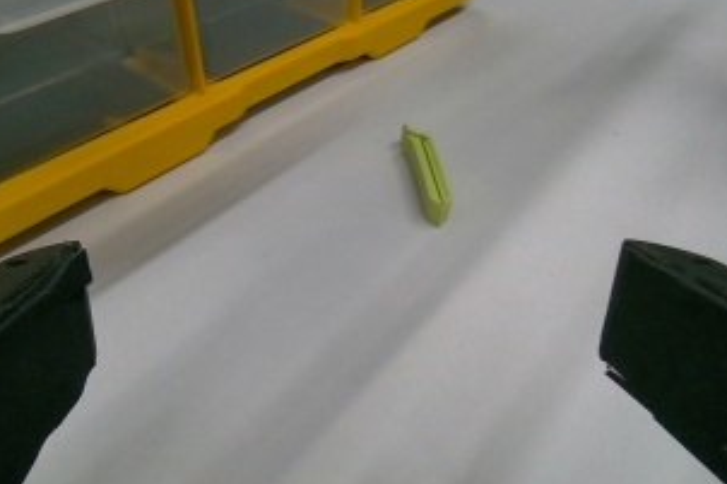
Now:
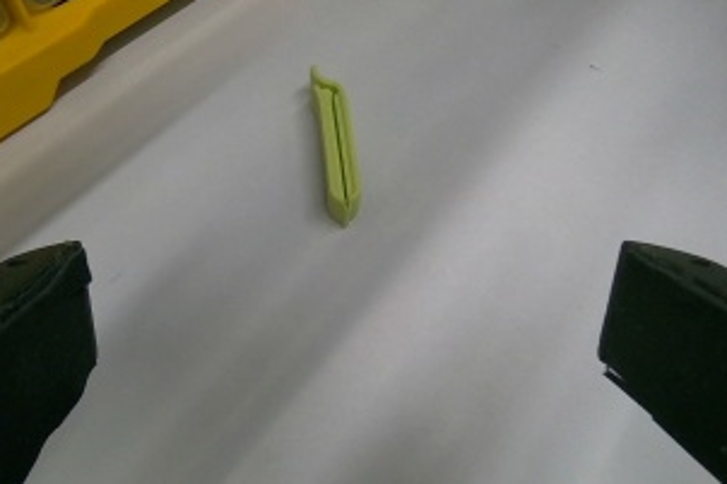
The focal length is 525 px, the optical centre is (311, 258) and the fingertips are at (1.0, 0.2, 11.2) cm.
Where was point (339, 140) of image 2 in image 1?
[431, 166]
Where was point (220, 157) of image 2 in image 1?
[337, 183]
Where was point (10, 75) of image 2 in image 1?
[186, 122]
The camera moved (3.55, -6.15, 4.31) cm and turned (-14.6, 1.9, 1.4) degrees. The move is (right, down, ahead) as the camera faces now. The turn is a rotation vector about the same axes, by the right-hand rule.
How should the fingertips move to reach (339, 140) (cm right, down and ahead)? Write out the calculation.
In image 1: (431, 166)
Lens distortion: small
Corrected for the turn = (431, 166) rotated by (14.6, -1.9, -1.4) degrees = (418, 17)
Disparity in y = 17 - 140 = -123 px
Pixels from centre = 17 - 258 = -241 px
Depth = (focal length × move down - pixels from centre × move ahead) / disparity = (525 × (-6.15) - (-241) × 4.31) / (-123) = (-3228.75 - (-1038.71)) / (-123) = -2190.04 / (-123) = 17.8 cm
Right of the camera = (x - centre x) × depth / focal length = (339 - 311) × 17.8 / 525 = 0.9 cm
Down from the camera = (y - centre y) × depth / focal length = (140 - 258) × 17.8 / 525 = -4.0 cm
Offset = (right, down, depth) - fingertips = (0.9, -4.0, 17.8) - (1.0, 0.2, 11.2) = (-0.1, -4.2, 6.6) cm
Between the fingers? no
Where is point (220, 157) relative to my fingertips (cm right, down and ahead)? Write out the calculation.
In image 1: (337, 183)
Lens distortion: small
Corrected for the turn = (337, 183) rotated by (14.6, -1.9, -1.4) degrees = (317, 38)
Disparity in y = 38 - 157 = -119 px
Pixels from centre = 38 - 258 = -220 px
Depth = (focal length × move down - pixels from centre × move ahead) / disparity = (525 × (-6.15) - (-220) × 4.31) / (-119) = (-3228.75 - (-948.2)) / (-119) = -2280.55 / (-119) = 19.2 cm
Right of the camera = (x - centre x) × depth / focal length = (220 - 311) × 19.2 / 525 = -3.3 cm
Down from the camera = (y - centre y) × depth / focal length = (157 - 258) × 19.2 / 525 = -3.7 cm
Offset = (right, down, depth) - fingertips = (-3.3, -3.7, 19.2) - (1.0, 0.2, 11.2) = (-4.3, -3.9, 8.0) cm
Between the fingers? no
